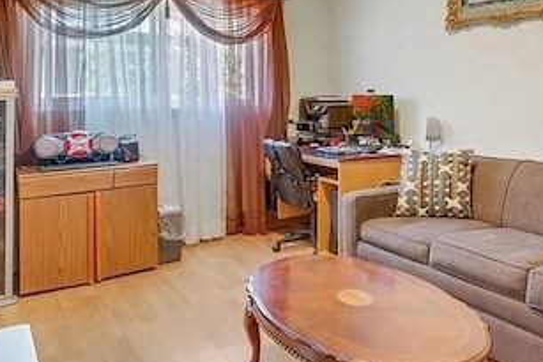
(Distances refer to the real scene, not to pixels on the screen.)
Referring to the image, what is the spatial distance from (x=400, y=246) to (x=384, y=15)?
2.20 m

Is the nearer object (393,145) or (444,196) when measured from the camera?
(444,196)

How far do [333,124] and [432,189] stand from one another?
1474mm

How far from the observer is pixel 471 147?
3.54 meters

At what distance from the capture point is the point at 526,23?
2999 mm

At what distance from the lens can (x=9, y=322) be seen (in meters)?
3.29

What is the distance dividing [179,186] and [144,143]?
17.4 inches

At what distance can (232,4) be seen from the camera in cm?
440

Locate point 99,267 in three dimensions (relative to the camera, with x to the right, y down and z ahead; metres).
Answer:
(-1.07, 0.54, 3.83)

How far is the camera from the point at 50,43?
390 cm

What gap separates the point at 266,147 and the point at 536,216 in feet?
7.17

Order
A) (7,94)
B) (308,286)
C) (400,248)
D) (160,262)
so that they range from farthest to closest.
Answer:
(160,262) → (7,94) → (400,248) → (308,286)

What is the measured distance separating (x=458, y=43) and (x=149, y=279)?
2625mm

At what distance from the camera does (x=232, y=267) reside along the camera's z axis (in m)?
3.97

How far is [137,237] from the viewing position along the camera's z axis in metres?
3.93

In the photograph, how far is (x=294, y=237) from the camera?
4.36m

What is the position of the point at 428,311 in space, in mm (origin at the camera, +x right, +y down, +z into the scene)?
(567, 465, 1910)

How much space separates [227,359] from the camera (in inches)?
105

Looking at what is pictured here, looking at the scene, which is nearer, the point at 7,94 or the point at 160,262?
the point at 7,94

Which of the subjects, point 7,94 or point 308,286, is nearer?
point 308,286

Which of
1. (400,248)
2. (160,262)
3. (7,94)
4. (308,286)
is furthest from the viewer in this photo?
(160,262)

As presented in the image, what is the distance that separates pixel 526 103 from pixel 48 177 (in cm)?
301

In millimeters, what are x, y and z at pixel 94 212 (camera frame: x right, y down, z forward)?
(-1107, 182, 3786)
